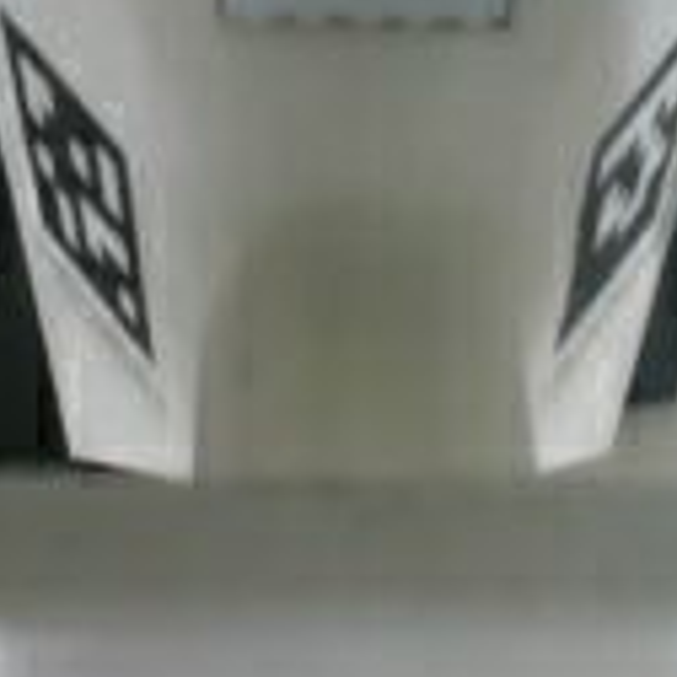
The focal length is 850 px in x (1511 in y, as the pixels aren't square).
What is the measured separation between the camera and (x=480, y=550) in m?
0.056

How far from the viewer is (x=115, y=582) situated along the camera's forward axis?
5.4cm

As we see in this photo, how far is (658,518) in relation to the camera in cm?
5.7

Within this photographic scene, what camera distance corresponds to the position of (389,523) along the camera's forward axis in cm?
5.6

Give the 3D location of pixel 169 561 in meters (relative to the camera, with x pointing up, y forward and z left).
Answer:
(-0.008, 0.055, 0.011)

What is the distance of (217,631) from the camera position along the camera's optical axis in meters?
0.054

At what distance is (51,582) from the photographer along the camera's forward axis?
0.178ft

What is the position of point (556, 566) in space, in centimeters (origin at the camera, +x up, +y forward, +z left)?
(-0.8, 5.6, -1.4)

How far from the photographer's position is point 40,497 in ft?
0.186

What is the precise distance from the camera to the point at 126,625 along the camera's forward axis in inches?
2.13

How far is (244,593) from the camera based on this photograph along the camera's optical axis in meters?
0.054
